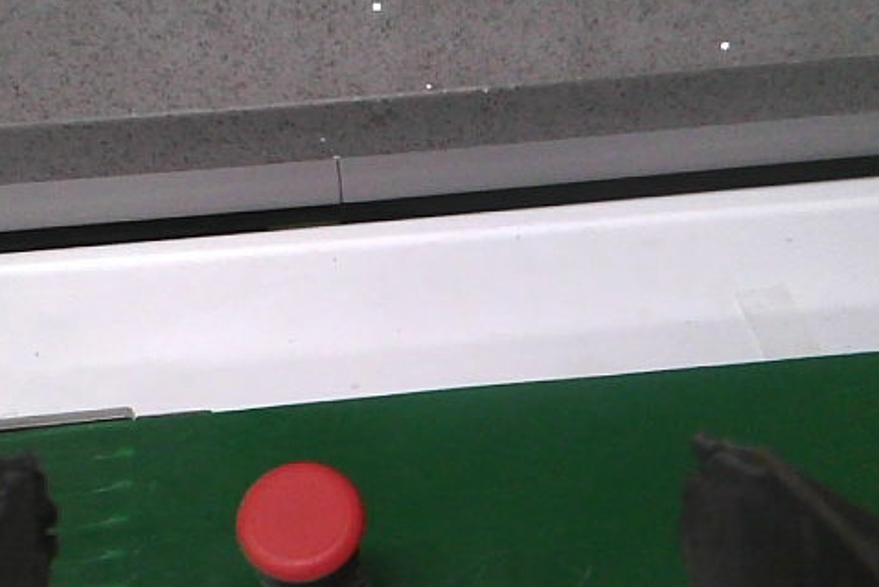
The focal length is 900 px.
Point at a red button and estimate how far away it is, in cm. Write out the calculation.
Position in the image: (302, 517)
Edges: (238, 522), (363, 522)
Size in pixels = 363 - 238 = 125 px
Physical size: about 3.8 cm
Distance from the camera = focal length * physical size / size in pixels = 900 * 3.8 / 125 = 27.4 cm
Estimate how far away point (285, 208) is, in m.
0.543
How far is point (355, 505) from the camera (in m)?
0.279
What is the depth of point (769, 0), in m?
0.498
